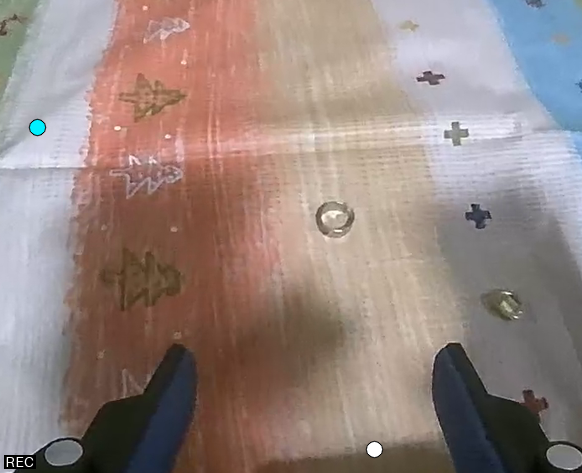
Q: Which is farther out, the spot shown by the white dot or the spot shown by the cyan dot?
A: the spot shown by the cyan dot
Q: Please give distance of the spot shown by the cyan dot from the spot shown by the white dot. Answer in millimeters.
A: 282mm
